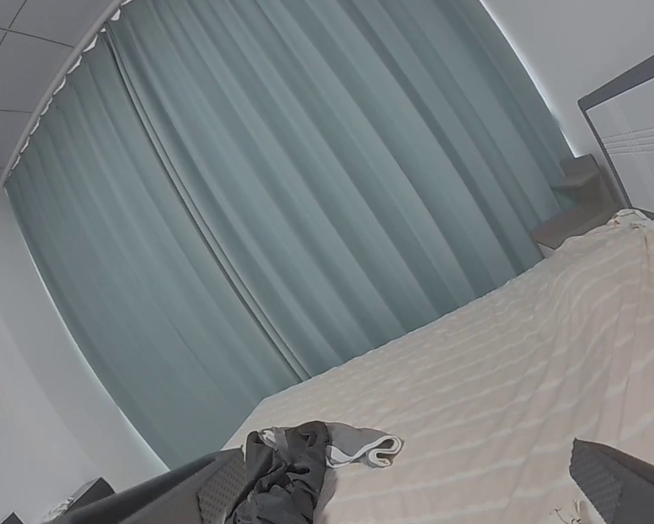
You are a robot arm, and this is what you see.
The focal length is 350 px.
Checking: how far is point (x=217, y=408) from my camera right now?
About 2.15 meters from the camera.
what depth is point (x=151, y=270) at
Its depth is about 2.05 meters.
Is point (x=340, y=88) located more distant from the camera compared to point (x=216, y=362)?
No.
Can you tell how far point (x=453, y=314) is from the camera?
Estimated at 1.27 meters.
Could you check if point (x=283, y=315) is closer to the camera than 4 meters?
Yes.
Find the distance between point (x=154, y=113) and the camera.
The depth is 1.83 meters.
